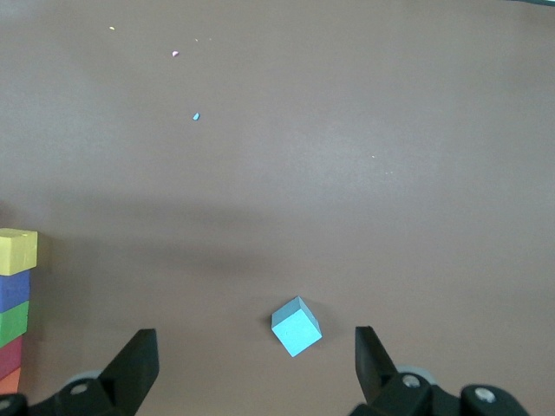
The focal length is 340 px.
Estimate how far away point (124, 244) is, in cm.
58.2
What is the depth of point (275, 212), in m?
0.574
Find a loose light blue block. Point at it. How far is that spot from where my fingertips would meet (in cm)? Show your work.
Where the fingertips would meet: at (257, 331), depth ≈ 16.4 cm
Loose light blue block: at (297, 326), depth ≈ 52.8 cm
Ahead = object depth - fingertip depth = 52.8 - 16.4 = 36.4 cm
Right of the fingertips ≈ 3.8 cm
Down from the fingertips ≈ 12.5 cm
Distance = sqrt(ahead^2 + right^2 + down^2) = sqrt(36.4^2 + 3.8^2 + 12.5^2) = 38.7 cm
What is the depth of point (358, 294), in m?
0.584
